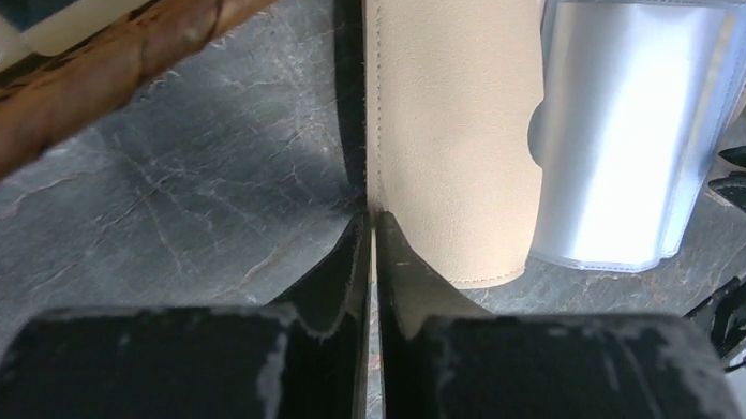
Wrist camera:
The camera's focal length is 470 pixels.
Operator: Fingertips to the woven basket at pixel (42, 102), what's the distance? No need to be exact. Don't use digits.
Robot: Twelve centimetres
